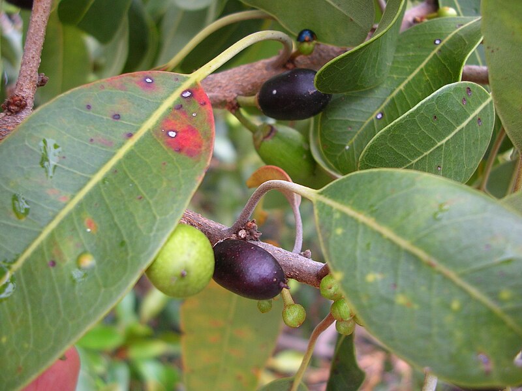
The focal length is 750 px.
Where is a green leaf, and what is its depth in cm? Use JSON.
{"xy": [399, 89], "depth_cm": 16.5}
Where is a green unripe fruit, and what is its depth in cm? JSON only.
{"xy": [183, 263], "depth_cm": 12.8}
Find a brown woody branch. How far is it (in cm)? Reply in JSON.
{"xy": [282, 256], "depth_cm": 14.9}
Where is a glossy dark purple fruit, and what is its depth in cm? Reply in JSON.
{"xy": [247, 270], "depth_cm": 13.5}
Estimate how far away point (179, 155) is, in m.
0.13
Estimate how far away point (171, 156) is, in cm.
13.0
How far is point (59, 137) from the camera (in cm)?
12.9
